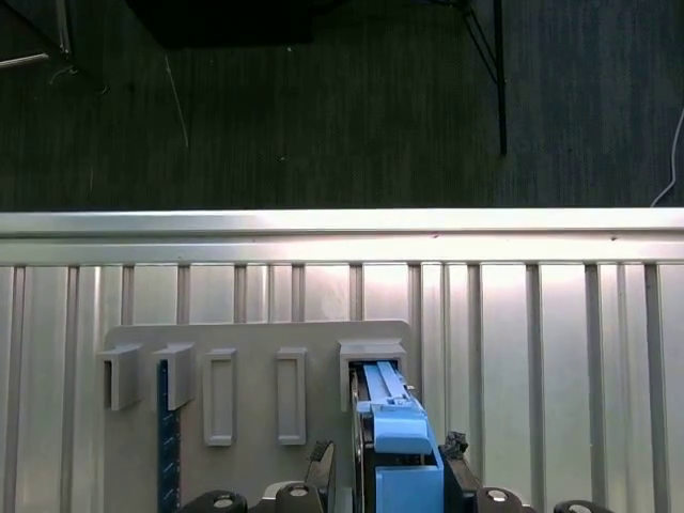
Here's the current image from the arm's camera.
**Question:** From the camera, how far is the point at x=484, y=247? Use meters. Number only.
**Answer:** 0.286

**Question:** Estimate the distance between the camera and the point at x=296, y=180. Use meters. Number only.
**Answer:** 1.076

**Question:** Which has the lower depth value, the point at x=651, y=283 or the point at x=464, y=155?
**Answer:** point at x=651, y=283

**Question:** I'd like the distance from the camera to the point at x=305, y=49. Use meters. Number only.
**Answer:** 1.109

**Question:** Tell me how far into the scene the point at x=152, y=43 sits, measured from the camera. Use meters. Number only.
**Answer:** 1.110

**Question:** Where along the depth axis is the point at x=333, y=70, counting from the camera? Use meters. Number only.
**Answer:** 1.104

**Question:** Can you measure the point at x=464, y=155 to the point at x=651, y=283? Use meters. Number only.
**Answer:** 0.849

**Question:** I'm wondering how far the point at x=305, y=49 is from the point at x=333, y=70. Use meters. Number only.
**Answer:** 0.095

